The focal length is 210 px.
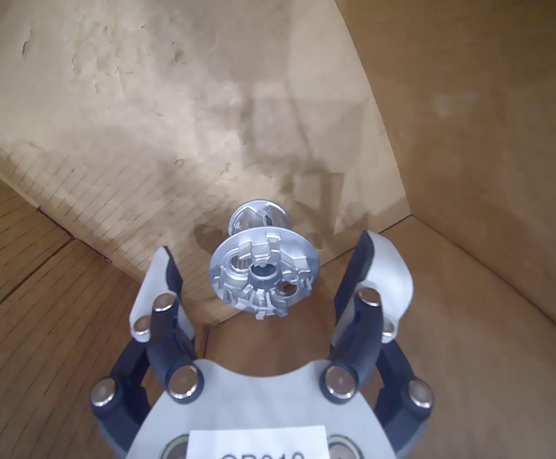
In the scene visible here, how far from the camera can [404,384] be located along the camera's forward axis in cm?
7.0

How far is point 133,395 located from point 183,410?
2.8 cm

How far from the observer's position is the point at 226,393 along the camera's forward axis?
62mm

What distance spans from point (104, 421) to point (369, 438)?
80 mm

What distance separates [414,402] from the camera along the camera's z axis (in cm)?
6.5

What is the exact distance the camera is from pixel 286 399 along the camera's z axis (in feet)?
0.20

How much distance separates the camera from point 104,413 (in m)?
0.06

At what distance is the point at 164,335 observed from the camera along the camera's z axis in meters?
0.08

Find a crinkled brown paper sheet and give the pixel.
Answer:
[174,129]

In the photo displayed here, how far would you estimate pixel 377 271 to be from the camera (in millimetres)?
86

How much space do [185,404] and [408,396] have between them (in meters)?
0.07

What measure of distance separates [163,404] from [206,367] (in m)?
0.01

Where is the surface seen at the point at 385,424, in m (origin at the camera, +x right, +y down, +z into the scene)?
(0.037, 0.061, 0.064)

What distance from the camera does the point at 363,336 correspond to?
0.07 meters

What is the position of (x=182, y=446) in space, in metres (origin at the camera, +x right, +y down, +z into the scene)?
(-0.024, 0.060, 0.057)
